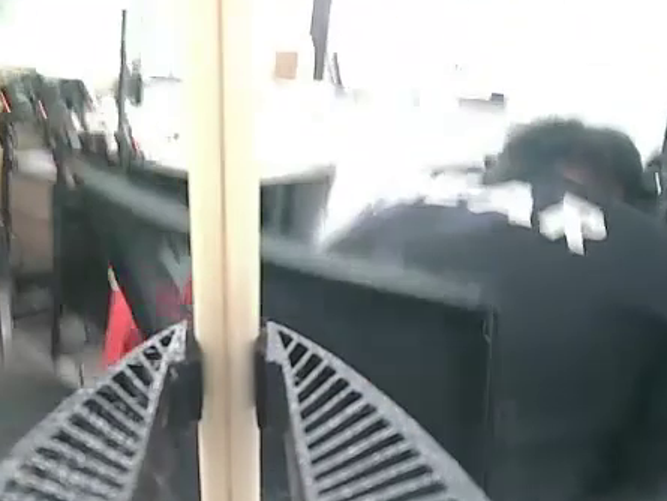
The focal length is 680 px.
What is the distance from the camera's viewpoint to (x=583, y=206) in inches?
32.80

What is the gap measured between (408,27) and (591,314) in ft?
6.182

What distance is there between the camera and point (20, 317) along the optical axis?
2.356 meters

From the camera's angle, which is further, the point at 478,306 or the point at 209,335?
the point at 478,306

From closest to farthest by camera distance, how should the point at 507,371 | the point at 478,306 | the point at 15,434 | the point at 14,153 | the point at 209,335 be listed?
the point at 209,335 < the point at 478,306 < the point at 15,434 < the point at 507,371 < the point at 14,153

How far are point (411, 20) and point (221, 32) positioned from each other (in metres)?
2.434

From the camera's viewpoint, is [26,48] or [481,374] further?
[26,48]

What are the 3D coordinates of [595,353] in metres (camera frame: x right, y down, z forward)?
(0.263, 0.103, 0.722)

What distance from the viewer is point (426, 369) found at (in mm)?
464

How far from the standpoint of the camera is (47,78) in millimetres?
2019

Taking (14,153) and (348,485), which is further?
(14,153)

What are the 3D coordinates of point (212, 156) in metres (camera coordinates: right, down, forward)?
(-0.021, -0.016, 0.115)

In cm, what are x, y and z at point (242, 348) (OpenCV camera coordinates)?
(-1.7, 1.8, 12.6)

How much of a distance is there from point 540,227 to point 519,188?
0.359 ft

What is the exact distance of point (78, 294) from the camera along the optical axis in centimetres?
229.1

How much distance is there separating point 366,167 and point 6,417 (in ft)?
6.575

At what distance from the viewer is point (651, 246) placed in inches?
31.37

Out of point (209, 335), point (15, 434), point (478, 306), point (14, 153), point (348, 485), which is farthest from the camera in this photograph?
point (14, 153)

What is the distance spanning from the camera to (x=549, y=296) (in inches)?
28.26

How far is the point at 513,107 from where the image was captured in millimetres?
2223

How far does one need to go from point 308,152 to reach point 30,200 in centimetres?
103.5

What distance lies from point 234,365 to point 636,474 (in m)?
0.799

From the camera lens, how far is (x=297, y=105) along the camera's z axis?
2.571m
